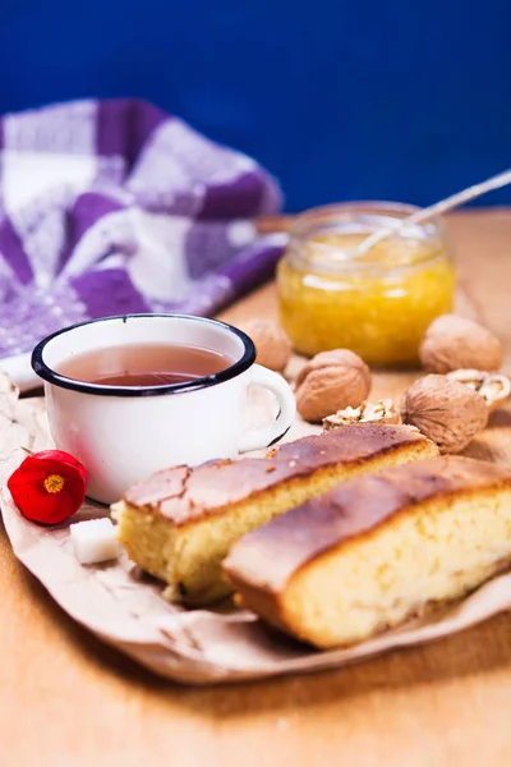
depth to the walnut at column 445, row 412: 684 mm.
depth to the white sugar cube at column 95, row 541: 583 mm.
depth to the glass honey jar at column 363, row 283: 801 mm.
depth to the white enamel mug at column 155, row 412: 609 mm.
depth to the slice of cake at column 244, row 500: 566 mm.
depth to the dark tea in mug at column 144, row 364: 663 mm.
